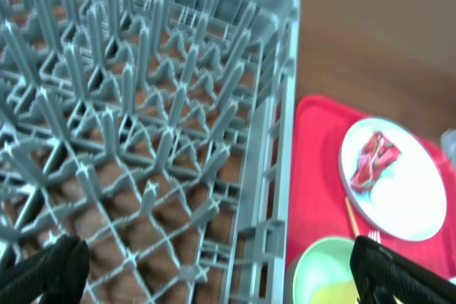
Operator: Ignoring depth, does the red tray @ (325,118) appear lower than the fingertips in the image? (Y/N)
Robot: N
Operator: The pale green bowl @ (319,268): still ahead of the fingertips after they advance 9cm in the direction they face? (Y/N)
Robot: Y
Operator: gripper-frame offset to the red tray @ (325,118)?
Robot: right 16.6cm; down 6.8cm; forward 33.9cm
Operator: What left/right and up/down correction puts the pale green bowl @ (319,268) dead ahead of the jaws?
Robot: right 11.7cm; down 19.0cm
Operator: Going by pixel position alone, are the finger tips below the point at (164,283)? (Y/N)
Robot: N
